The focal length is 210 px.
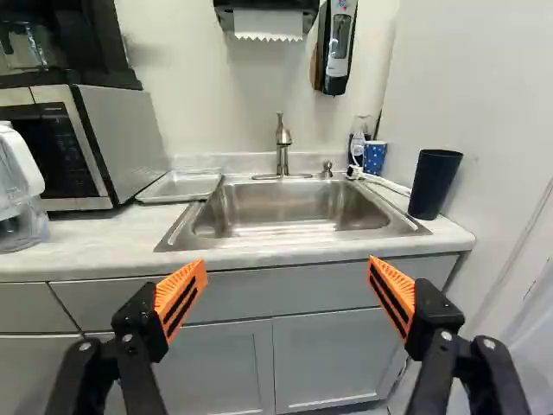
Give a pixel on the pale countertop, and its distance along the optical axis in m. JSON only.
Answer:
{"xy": [260, 257], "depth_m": 0.433}

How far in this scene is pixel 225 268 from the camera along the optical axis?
0.433 m

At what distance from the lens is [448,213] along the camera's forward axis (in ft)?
1.782

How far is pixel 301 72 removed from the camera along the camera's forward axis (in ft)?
2.664

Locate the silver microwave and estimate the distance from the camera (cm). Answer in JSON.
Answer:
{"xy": [124, 143], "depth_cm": 59.9}

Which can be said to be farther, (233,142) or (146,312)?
(233,142)

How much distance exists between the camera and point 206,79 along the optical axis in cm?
79.0

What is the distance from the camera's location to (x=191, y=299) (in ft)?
0.518

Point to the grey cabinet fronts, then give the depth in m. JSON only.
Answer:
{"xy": [320, 302], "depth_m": 0.514}

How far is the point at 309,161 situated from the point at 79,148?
77.2cm

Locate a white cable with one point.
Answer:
(386,184)

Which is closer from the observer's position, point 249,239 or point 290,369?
point 249,239

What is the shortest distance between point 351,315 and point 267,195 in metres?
0.531

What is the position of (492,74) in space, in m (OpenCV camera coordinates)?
(0.434, -0.295, 0.414)

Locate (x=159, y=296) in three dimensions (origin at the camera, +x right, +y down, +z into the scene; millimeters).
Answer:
(-79, 51, 129)

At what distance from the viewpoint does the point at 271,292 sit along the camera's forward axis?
0.480 meters

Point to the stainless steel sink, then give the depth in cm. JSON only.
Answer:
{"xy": [289, 210], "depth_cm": 89.1}

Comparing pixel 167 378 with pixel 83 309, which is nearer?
pixel 83 309

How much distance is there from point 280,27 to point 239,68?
24.7 cm

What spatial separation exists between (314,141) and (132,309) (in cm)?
94.5

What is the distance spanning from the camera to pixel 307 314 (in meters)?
0.531

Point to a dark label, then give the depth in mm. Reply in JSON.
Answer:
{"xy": [357, 144], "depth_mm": 884}

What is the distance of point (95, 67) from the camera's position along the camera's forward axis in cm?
53.4
